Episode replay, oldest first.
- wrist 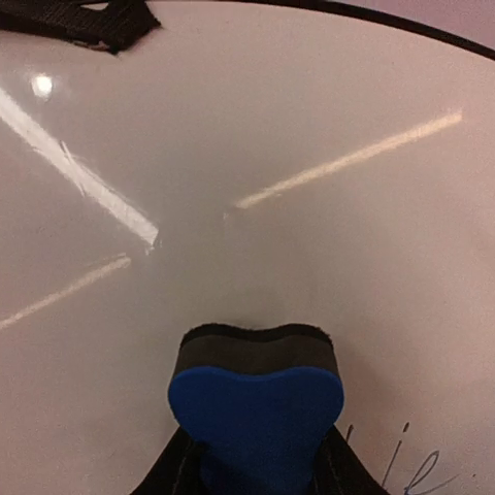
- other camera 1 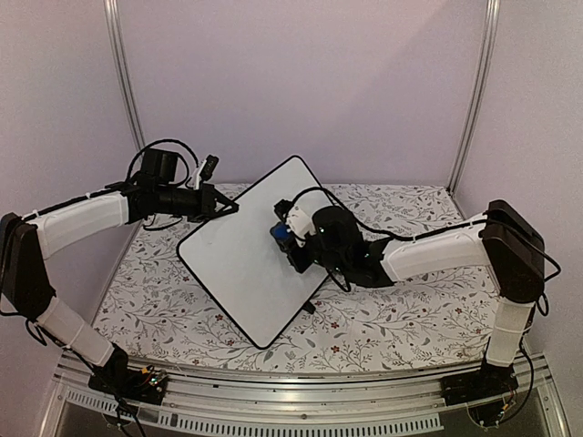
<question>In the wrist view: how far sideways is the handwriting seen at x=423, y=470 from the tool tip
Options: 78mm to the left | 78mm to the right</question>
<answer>78mm to the right</answer>
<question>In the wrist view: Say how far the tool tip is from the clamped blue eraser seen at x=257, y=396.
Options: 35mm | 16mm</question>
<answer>35mm</answer>
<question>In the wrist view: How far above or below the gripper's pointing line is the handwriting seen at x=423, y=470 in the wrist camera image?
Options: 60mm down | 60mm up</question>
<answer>60mm down</answer>
